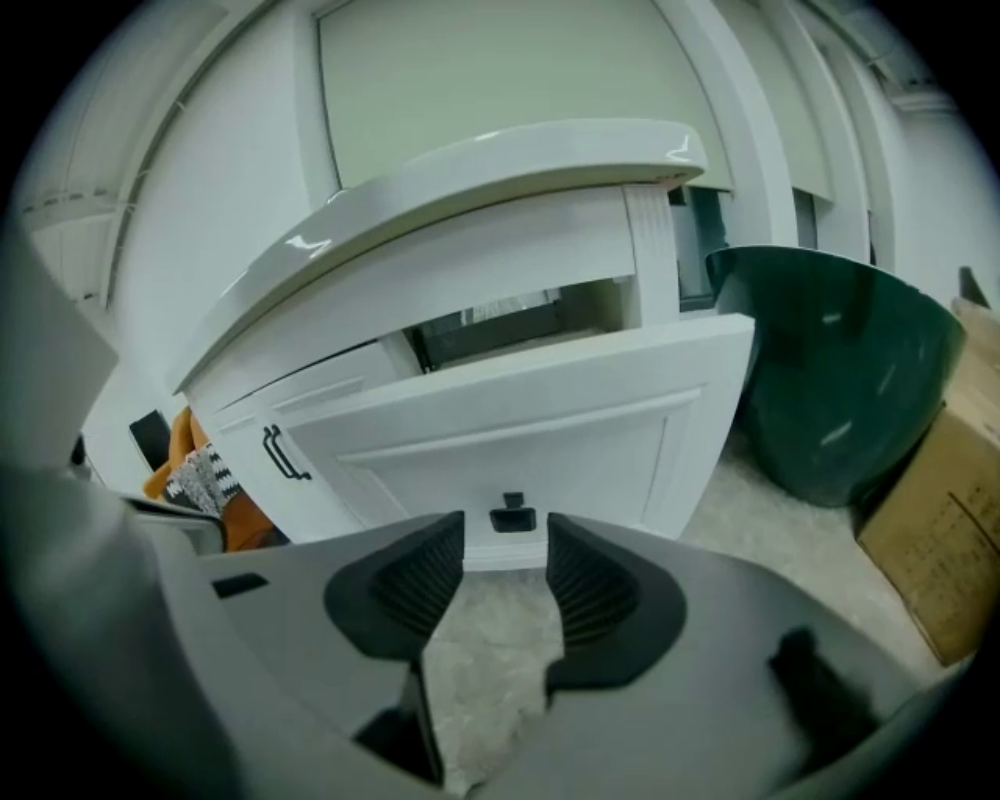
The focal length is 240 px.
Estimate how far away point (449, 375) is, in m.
0.11
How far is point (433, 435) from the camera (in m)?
0.12
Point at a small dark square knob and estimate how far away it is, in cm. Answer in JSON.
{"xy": [513, 513], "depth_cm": 15.3}
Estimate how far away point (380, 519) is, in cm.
16.6
